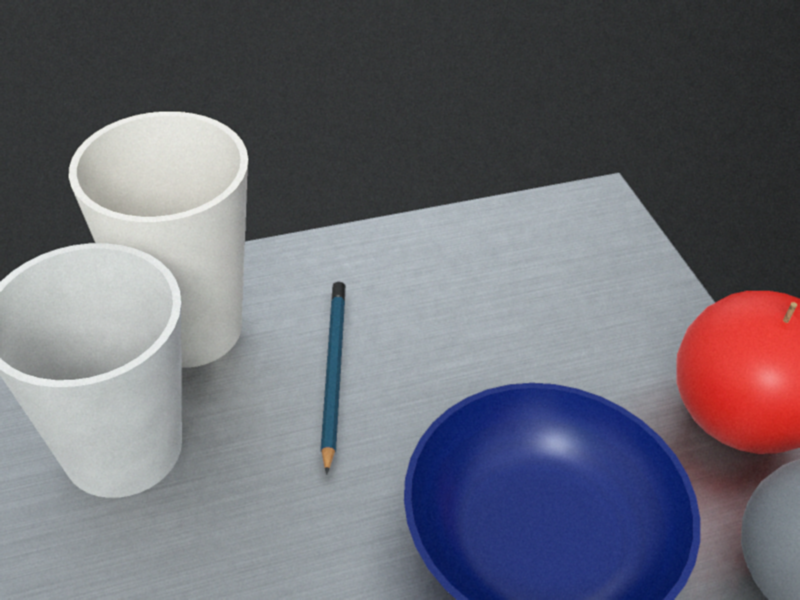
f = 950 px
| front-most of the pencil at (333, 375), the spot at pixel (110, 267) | The spot at pixel (110, 267) |
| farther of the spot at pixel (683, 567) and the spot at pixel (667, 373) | The spot at pixel (667, 373) |
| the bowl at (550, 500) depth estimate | 16 inches |
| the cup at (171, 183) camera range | 18 inches |
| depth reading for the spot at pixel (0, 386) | 18 inches |
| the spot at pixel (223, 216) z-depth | 16 inches |
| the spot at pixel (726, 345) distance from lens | 16 inches |
